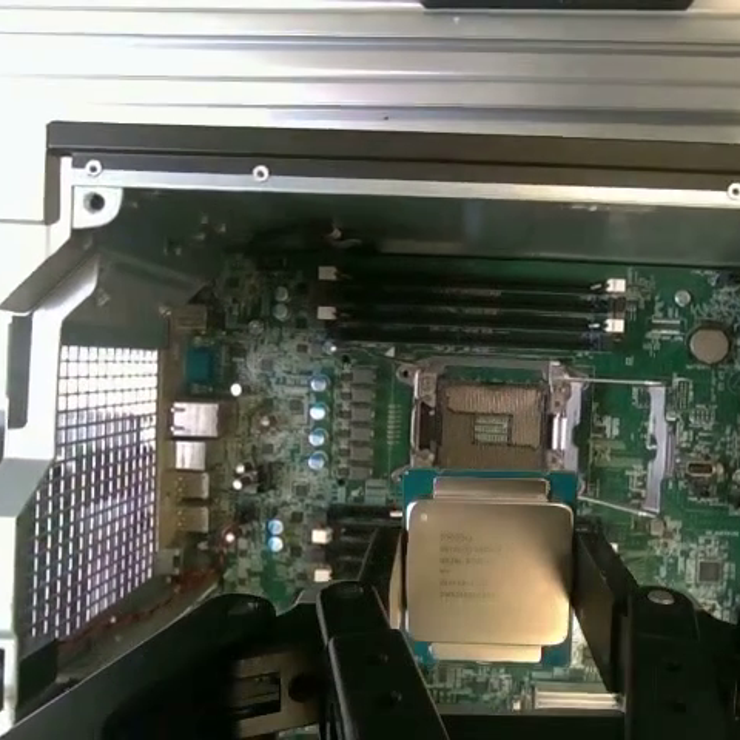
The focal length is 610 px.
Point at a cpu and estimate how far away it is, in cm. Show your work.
Position in the image: (489, 572)
Edge pixels: (482, 662), (489, 474)
Size in pixels = √((489 - 482)² + (662 - 474)²) = 188 px
Actual size ≈ 4.3 cm
Depth = focal length · actual size / size in pixels = 610 · 4.3 / 188 = 14.0 cm
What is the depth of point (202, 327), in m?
0.32
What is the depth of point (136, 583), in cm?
27.6
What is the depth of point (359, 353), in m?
0.33
